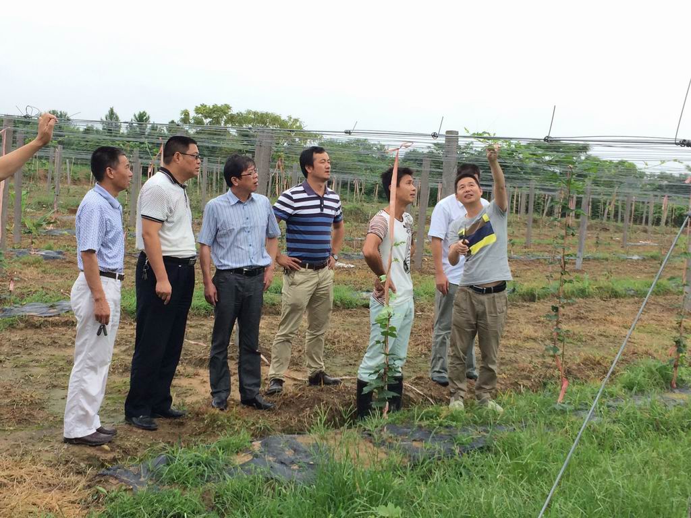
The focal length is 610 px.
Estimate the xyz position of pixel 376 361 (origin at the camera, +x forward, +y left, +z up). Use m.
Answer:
(3.94, -0.20, -0.66)

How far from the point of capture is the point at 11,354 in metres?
5.35

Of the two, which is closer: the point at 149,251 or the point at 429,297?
the point at 149,251

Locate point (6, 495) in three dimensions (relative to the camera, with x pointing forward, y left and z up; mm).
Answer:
(2803, 1561, -1089)

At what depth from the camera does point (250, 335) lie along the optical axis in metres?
4.22

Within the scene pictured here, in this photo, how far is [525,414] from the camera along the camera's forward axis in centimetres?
412

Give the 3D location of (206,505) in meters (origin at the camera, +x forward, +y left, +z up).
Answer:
(2.81, 0.64, -1.14)

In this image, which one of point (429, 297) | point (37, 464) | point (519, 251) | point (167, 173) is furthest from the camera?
point (519, 251)

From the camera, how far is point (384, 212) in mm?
4090

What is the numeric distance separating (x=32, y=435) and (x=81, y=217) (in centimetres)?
139

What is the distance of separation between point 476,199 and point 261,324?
134 inches

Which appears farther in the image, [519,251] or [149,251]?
[519,251]

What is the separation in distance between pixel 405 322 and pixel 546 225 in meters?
26.2

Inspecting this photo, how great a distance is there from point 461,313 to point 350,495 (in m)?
1.78

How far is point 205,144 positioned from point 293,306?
176 inches

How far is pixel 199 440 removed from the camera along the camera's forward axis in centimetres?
354

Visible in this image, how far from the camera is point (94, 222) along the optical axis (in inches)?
133

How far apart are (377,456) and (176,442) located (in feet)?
3.73

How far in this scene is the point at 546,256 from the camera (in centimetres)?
1644

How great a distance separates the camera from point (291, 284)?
4.54 metres

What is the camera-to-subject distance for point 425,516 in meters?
2.71

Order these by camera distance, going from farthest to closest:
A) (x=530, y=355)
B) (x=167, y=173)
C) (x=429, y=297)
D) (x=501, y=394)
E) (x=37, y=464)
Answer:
(x=429, y=297), (x=530, y=355), (x=501, y=394), (x=167, y=173), (x=37, y=464)

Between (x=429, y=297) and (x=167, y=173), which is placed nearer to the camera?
(x=167, y=173)
